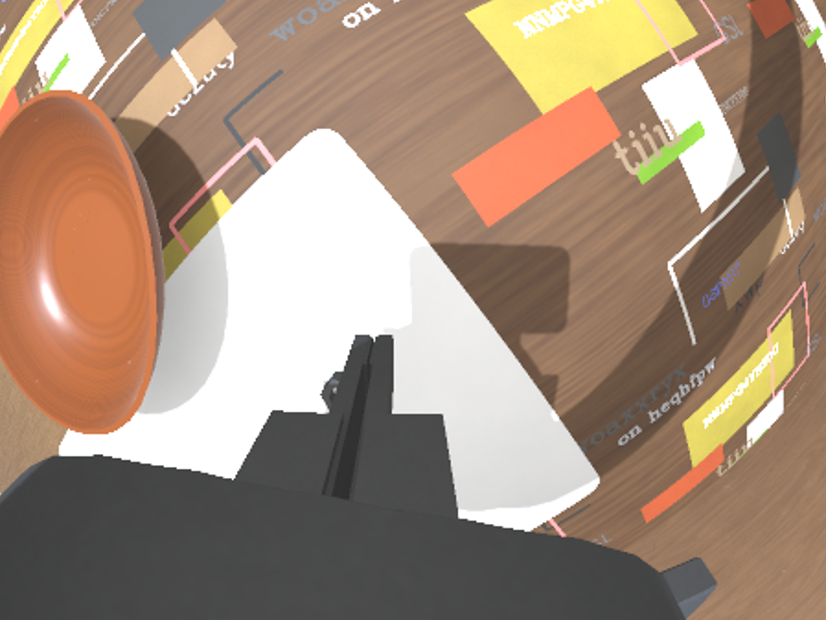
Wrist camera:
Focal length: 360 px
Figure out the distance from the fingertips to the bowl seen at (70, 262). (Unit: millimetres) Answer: About 170 millimetres
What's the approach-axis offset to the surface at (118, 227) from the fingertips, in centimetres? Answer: About 2.8 centimetres
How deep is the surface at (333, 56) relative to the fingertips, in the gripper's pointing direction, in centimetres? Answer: About 3.5 centimetres
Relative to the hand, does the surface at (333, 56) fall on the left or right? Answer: Left
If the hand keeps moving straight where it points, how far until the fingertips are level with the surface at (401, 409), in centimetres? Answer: About 3.1 centimetres
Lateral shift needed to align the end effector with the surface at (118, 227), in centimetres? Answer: 12.3 centimetres left
